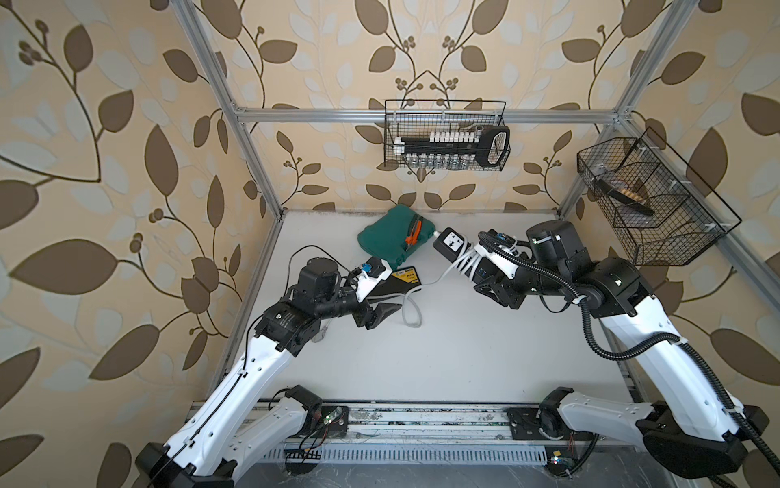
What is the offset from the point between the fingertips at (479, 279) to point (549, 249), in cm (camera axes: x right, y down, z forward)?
6.2, -7.1, -18.3
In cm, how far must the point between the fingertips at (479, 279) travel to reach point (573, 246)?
22.9
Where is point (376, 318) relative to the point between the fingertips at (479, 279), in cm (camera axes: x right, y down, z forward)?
-22.2, 7.2, -5.1
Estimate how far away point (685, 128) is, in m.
0.72
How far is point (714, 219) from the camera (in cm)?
62.6
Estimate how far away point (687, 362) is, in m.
0.38
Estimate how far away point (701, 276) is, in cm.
71.1
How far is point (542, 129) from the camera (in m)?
0.99
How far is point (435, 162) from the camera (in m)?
0.90
